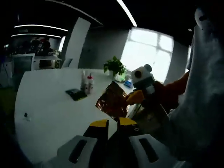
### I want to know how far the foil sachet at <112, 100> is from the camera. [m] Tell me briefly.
Estimated at 0.13 meters.

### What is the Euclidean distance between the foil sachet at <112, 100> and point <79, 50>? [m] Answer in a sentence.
I'd say 3.26 meters.

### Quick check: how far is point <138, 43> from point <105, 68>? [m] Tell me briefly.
Close to 1.88 meters.

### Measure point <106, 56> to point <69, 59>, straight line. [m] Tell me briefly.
Straight line: 1.67 meters.

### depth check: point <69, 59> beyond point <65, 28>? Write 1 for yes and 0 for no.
0

